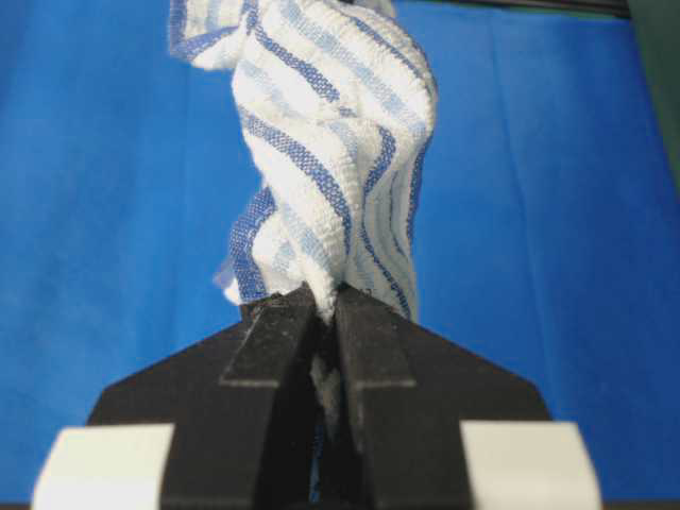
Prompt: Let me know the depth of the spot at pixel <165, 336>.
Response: Approximately 45.3cm

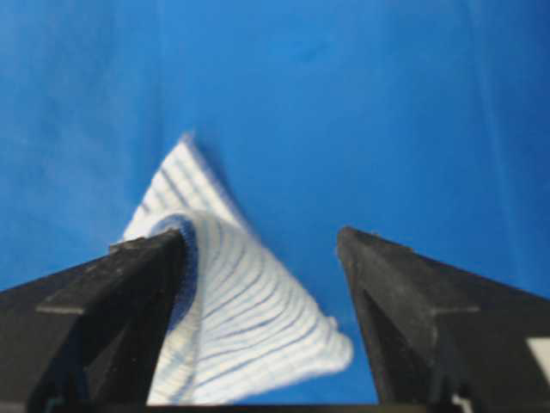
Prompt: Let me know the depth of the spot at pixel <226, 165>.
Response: Approximately 43.4cm

